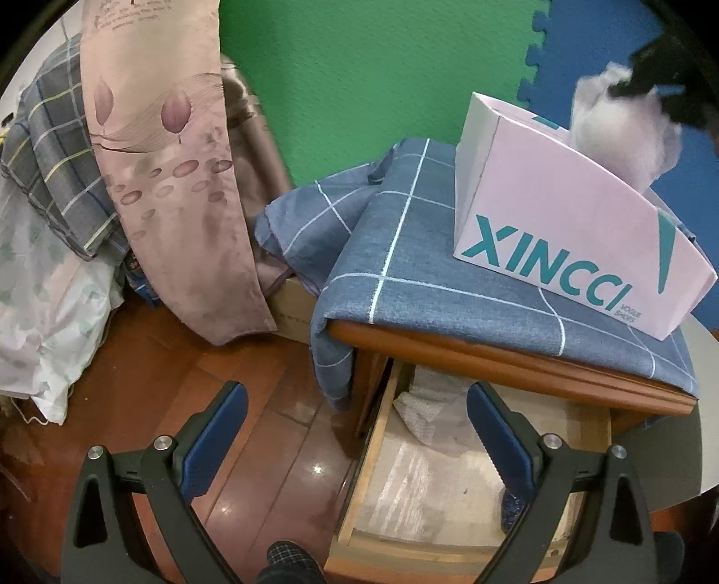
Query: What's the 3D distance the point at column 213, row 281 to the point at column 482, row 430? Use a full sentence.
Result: The point at column 482, row 430 lies at a distance from the point at column 213, row 281 of about 56.4 centimetres.
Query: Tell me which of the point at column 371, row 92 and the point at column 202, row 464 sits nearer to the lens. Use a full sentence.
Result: Looking at the point at column 371, row 92 and the point at column 202, row 464, what sits nearer the lens is the point at column 202, row 464.
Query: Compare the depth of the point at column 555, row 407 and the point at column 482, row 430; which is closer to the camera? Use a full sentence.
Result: When the point at column 555, row 407 and the point at column 482, row 430 are compared by distance to the camera, the closer is the point at column 482, row 430.
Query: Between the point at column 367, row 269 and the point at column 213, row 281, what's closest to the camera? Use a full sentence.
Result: Weighing the point at column 367, row 269 against the point at column 213, row 281 for camera distance, the nearer is the point at column 367, row 269.
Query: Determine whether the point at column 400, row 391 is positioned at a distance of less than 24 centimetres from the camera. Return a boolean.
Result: False
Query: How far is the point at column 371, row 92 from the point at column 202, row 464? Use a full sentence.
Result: The distance separating the point at column 371, row 92 and the point at column 202, row 464 is roughly 56.8 centimetres.
